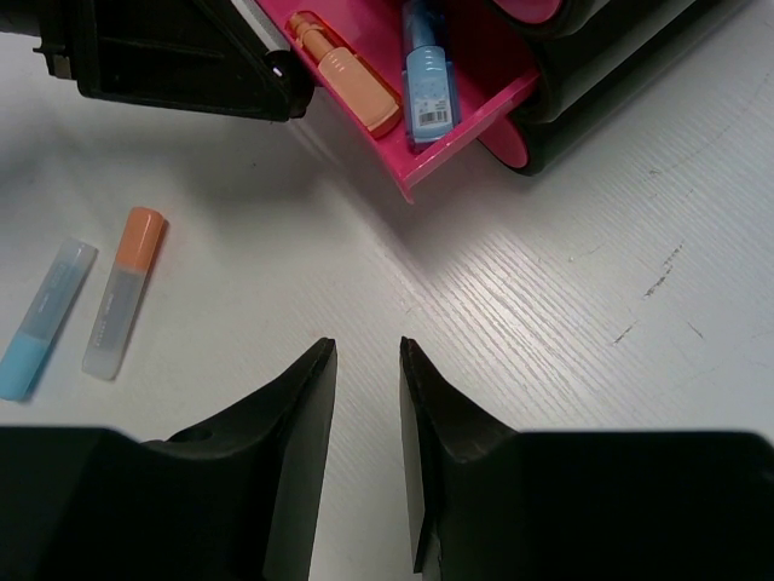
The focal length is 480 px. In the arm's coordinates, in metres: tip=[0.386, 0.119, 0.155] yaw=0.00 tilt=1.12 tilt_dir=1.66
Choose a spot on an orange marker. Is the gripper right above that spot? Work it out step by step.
Orange marker: at (103, 357)
Spot straight below the gripper: (417, 377)
Error right in the image: about -0.210 m
Error up in the image: about 0.012 m
Image right, in the arm's axes = (cos(yaw), sin(yaw)) = (cos(0.00), sin(0.00)) = (1.000, 0.000)
Image up, in the arm's axes = (-sin(yaw), cos(yaw)) = (0.000, 1.000)
Move = error right * image right + error up * image up = -0.210 * (1.000, 0.000) + 0.012 * (0.000, 1.000) = (-0.210, 0.012) m
Goal = tip + move = (0.386, 0.119) + (-0.210, 0.012) = (0.176, 0.131) m
Length of the move = sqrt((-0.210)^2 + 0.012^2) = 0.210 m
Lined up (within 0.02 m)? 0.210 >= 0.02, so no
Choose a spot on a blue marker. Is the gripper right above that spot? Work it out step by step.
Blue marker: at (26, 354)
Spot straight below the gripper: (417, 377)
Error right in the image: about -0.267 m
Error up in the image: about 0.014 m
Image right, in the arm's axes = (cos(yaw), sin(yaw)) = (cos(0.00), sin(0.00)) = (1.000, 0.000)
Image up, in the arm's axes = (-sin(yaw), cos(yaw)) = (0.000, 1.000)
Move = error right * image right + error up * image up = -0.267 * (1.000, 0.000) + 0.014 * (0.000, 1.000) = (-0.267, 0.014) m
Goal = tip + move = (0.386, 0.119) + (-0.267, 0.014) = (0.119, 0.133) m
Length of the move = sqrt((-0.267)^2 + 0.014^2) = 0.267 m
Lined up (within 0.02 m)? 0.267 >= 0.02, so no
